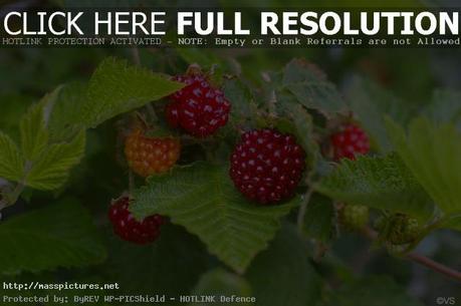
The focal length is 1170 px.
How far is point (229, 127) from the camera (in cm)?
31.0
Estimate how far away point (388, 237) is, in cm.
30.7
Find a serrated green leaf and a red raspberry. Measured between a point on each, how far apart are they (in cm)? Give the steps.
Serrated green leaf: pixel (211, 211), depth ≈ 29.6 cm
Red raspberry: pixel (267, 166), depth ≈ 30.1 cm
Gap in the image plane ≈ 1.8 cm
Depth gap = 30.1 − 29.6 = 0.5 cm
Total distance = √(gap in the image plane² + depth gap²) = √(1.8² + 0.5²) = 1.9 cm
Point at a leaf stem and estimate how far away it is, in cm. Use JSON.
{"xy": [304, 208], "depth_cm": 28.7}
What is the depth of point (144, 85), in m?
0.291
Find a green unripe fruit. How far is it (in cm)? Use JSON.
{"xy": [355, 217], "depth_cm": 32.6}
